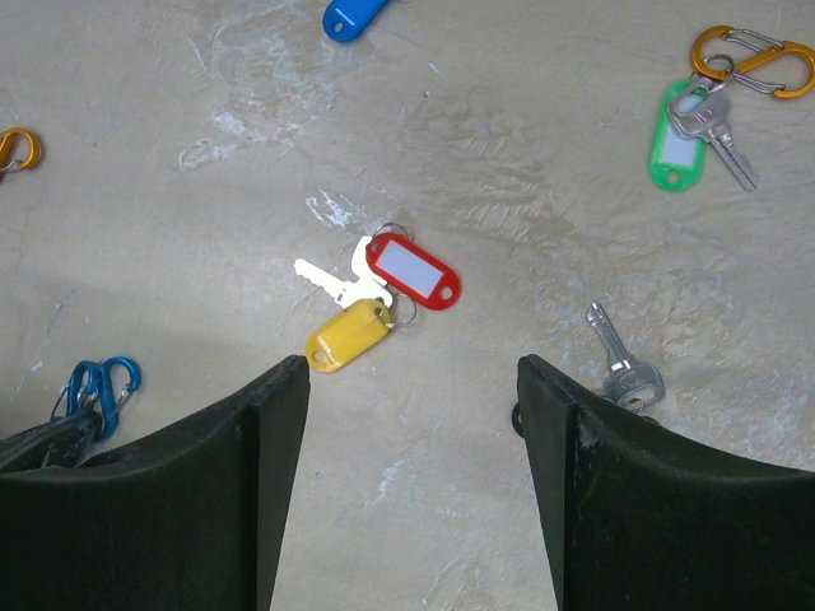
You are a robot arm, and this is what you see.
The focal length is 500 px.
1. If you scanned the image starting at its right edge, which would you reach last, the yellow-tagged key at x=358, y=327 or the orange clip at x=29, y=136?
the orange clip
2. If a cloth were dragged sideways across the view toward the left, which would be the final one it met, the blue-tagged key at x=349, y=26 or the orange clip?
the orange clip
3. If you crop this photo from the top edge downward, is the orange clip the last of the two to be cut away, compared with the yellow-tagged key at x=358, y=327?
no
